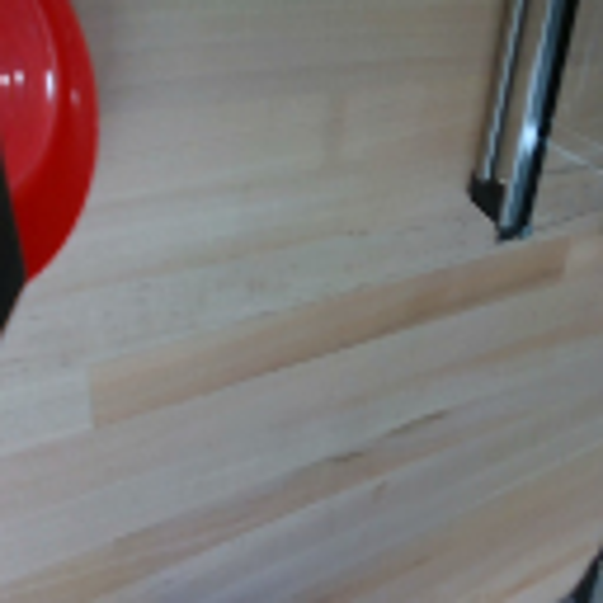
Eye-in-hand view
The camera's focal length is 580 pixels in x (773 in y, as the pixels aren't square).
**Question:** Is it the spot at (487, 515) or the spot at (482, 129) that's closer to the camera? Format: JSON
**Answer:** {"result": "spot at (482, 129)"}

**Question:** Where along the depth axis is the shiny dark metal bar at (520, 120), counting from the camera (metres)? Format: JSON
**Answer:** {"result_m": 0.398}

**Question:** how much further back is the spot at (445, 562) compared to the spot at (478, 44)
[metres] Format: JSON
**Answer:** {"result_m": 0.204}

**Question:** Estimate the distance from the camera to the spot at (294, 369). [metres] Format: JSON
**Answer:** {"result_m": 0.416}

**Question:** If I drew a straight line from the shiny dark metal bar at (520, 120) to the spot at (445, 562), how long would it be (metres)? Format: JSON
**Answer:** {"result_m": 0.352}

**Question:** how far away is the spot at (482, 129) from the spot at (270, 200)
[metres] Format: JSON
**Answer:** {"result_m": 0.165}

